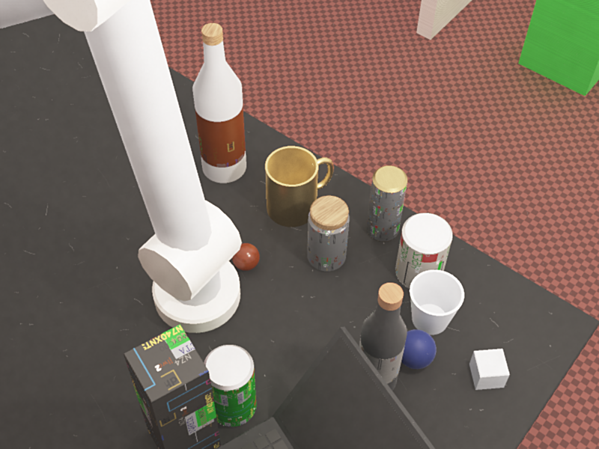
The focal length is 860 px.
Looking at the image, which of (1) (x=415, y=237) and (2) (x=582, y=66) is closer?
(1) (x=415, y=237)

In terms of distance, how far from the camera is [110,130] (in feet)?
5.03

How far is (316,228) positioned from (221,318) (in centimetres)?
19.4

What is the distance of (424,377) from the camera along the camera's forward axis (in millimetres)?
1246

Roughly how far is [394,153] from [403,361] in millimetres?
1588

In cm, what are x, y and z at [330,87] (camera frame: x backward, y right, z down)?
(-292.7, 10.6, -46.8)

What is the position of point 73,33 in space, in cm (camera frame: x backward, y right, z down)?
(-168.7, -44.3, -37.5)

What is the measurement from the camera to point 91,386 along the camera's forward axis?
1232 millimetres

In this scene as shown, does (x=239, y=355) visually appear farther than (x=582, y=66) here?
No

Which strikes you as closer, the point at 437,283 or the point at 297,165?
the point at 437,283

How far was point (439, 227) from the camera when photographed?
1.27 meters

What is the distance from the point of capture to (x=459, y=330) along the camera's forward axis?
50.92 inches

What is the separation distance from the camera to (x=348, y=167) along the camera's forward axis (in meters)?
2.71

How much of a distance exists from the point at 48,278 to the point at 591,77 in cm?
210.1

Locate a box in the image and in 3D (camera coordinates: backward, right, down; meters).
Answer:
(174, 392), at (-0.994, -0.144, 0.194)

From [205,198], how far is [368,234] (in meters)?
0.28

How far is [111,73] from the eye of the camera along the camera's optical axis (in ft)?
3.10

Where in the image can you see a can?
(422, 246)

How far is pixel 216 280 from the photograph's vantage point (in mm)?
1261
